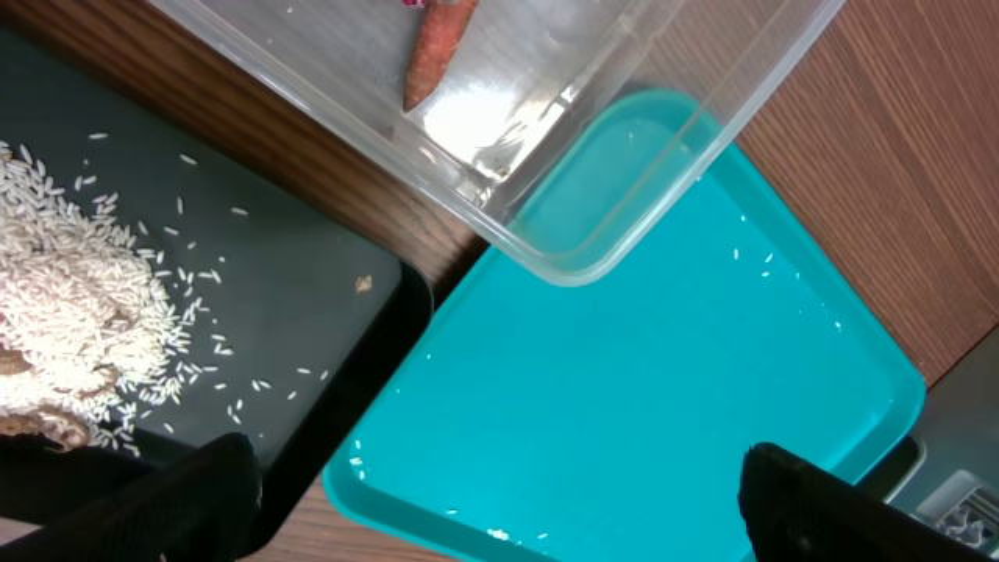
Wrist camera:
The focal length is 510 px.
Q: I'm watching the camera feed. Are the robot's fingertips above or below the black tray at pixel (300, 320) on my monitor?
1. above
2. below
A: 2
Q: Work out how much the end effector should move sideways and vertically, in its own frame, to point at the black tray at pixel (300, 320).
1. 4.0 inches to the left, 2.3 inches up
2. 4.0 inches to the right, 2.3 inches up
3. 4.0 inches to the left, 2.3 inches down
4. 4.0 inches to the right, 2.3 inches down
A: 3
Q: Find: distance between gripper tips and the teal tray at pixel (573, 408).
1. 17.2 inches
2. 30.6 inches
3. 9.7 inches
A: 3
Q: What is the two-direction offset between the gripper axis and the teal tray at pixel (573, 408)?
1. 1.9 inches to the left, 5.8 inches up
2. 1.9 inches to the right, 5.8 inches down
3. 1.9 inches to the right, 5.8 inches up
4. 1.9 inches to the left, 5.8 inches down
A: 2
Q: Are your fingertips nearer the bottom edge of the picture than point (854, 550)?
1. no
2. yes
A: 1
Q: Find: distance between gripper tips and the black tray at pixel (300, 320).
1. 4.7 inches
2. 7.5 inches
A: 2
